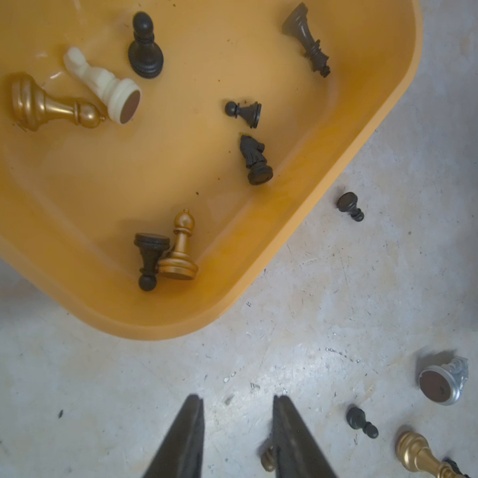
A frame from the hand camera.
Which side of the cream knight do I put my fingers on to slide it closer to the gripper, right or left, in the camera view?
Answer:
left
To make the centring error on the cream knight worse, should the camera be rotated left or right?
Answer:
right
